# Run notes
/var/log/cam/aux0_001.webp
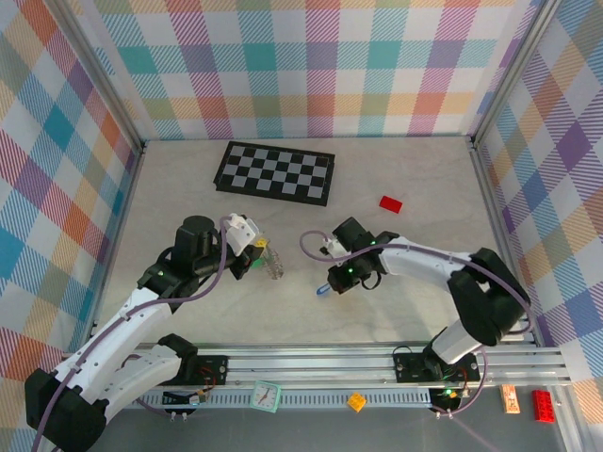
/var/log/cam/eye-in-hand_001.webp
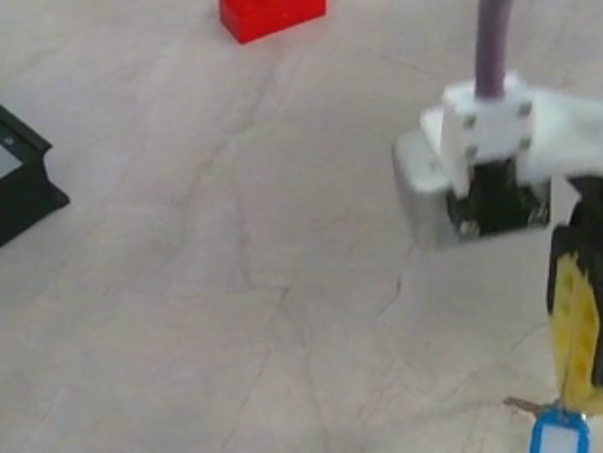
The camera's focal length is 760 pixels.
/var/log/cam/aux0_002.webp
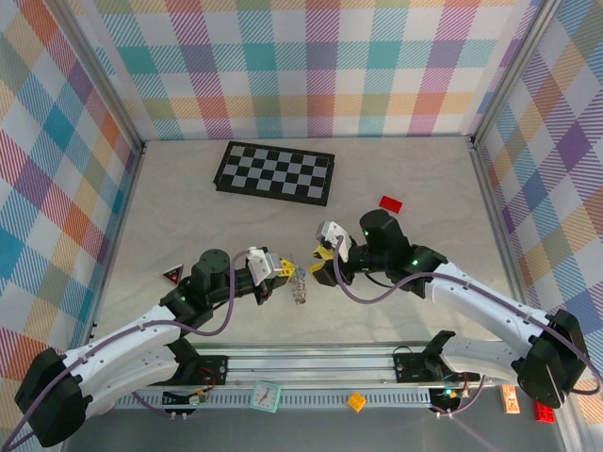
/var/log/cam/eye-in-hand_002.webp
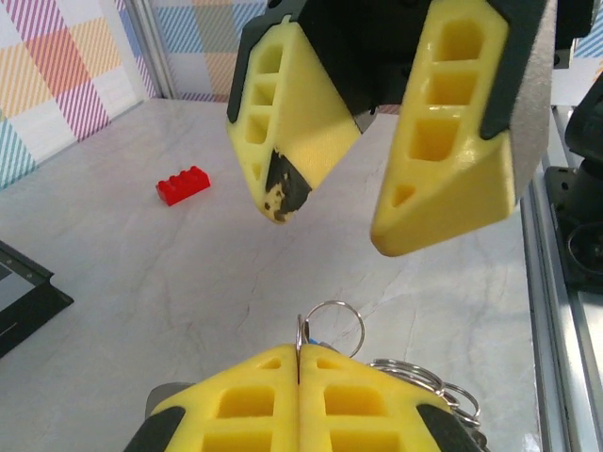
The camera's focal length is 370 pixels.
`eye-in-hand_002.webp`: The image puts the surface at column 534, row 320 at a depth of thirty-one centimetres.
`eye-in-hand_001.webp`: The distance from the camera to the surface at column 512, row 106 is twenty centimetres.
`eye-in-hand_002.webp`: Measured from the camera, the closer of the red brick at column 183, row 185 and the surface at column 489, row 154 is the surface at column 489, row 154.
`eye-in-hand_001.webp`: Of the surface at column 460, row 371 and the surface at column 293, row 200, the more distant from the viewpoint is the surface at column 293, row 200.
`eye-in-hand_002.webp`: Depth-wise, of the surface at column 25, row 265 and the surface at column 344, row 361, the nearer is the surface at column 344, row 361.
